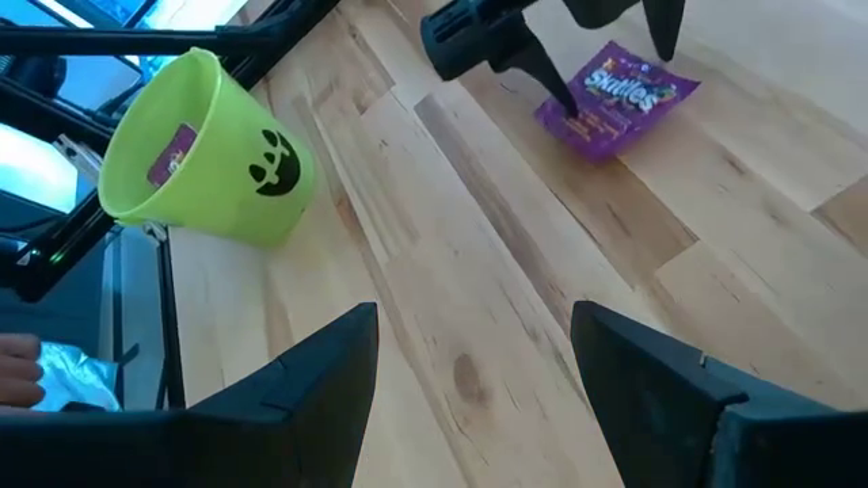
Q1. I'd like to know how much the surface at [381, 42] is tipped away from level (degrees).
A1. 0 deg.

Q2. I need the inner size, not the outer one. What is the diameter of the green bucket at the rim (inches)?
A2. 5.2 inches.

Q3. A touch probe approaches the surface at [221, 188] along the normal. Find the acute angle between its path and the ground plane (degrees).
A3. 9 deg.

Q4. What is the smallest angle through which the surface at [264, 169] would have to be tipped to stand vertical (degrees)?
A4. 4 deg.

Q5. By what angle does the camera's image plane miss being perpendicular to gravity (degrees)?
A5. 37 deg.

